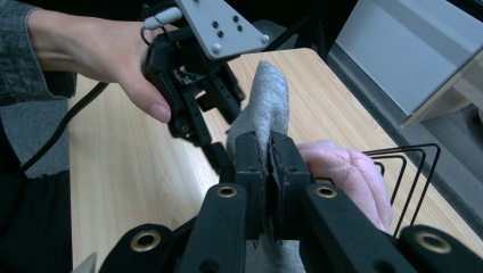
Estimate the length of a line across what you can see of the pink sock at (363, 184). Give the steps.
Actual size ≈ 9.2 cm
Opposite edges: (313, 143), (391, 207)
Size in pixels = √((391 - 313)² + (207 - 143)²) = 101 px
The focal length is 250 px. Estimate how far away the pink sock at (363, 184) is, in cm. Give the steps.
Depth = focal length · actual size / size in pixels = 250 · 9.2 / 101 = 22.8 cm
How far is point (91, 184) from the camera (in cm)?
36.7
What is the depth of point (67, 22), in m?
0.213
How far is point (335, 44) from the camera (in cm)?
173.3
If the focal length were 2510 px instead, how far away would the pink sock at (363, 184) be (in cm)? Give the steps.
Depth = focal length · actual size / size in pixels = 2510 · 9.2 / 101 = 228.6 cm
